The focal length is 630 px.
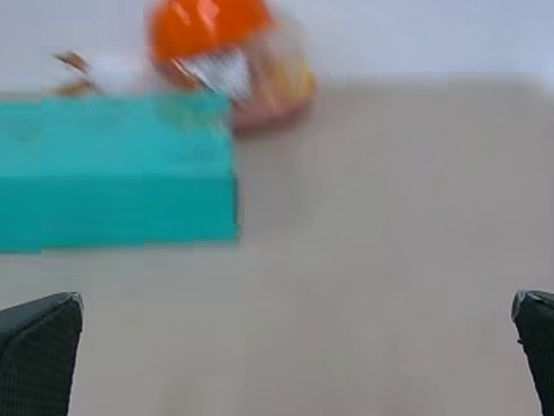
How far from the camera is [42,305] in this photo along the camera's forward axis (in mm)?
88

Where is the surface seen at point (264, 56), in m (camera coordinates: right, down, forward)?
(-0.011, -0.124, 0.524)

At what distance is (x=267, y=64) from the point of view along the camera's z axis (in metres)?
0.525

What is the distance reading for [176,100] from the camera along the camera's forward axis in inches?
17.82

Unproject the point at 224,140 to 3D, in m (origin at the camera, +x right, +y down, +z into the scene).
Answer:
(-0.031, -0.040, 0.376)

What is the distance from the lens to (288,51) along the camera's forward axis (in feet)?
1.800

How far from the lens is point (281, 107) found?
0.534 metres

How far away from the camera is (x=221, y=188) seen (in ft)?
1.087

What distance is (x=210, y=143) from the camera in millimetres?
371

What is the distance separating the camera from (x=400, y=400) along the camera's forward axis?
0.231 m

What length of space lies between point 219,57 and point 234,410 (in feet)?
1.117

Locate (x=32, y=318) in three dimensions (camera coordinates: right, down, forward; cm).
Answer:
(-3.2, 1.5, 8.1)

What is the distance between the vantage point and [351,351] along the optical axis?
261mm
